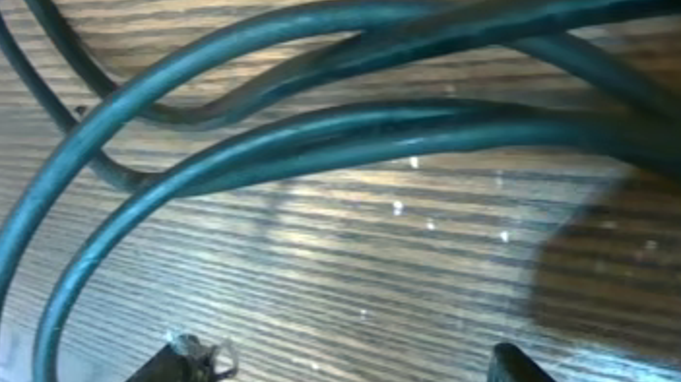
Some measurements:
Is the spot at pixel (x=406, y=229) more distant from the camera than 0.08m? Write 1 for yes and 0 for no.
1
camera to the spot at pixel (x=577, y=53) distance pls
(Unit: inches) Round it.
Depth: 3in.
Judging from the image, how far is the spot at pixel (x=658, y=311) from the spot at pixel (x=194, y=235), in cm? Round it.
Roughly 10cm in a straight line.
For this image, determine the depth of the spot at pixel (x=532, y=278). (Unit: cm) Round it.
Roughly 10cm.
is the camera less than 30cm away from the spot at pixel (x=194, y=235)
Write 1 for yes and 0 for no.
1
